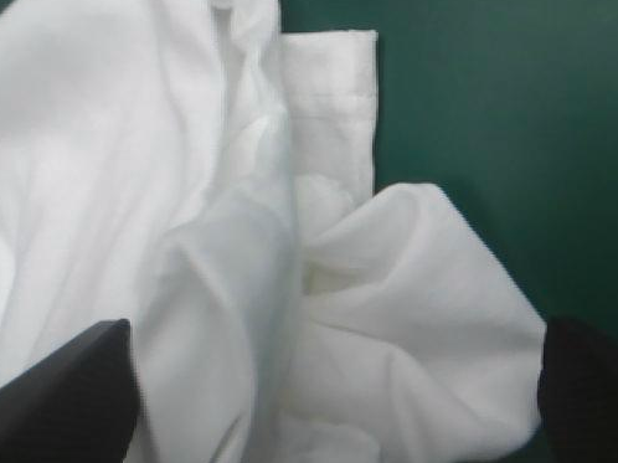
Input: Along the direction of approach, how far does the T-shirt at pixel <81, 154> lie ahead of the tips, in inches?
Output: 2.6 inches
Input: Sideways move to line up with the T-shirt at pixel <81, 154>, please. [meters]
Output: 0.071 meters to the left
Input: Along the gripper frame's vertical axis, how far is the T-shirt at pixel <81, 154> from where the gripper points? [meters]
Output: 0.024 meters up
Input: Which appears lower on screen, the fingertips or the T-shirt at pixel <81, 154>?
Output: the fingertips
